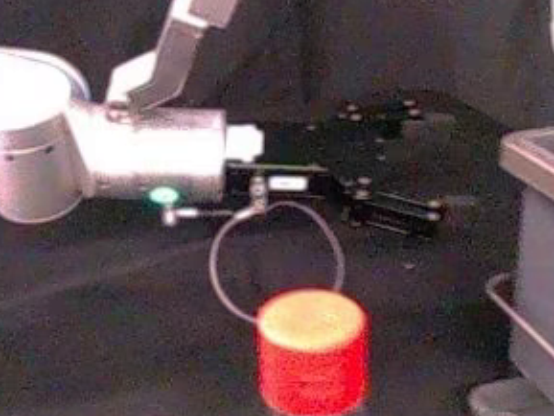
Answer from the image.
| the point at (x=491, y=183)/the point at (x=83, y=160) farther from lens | The point at (x=491, y=183). |
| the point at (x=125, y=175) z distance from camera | 439 mm. |
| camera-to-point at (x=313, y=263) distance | 565 mm. |
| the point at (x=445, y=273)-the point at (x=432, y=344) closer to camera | The point at (x=432, y=344). |
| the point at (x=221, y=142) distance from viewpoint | 444 mm. |
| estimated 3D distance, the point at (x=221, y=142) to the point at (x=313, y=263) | 156 mm. |
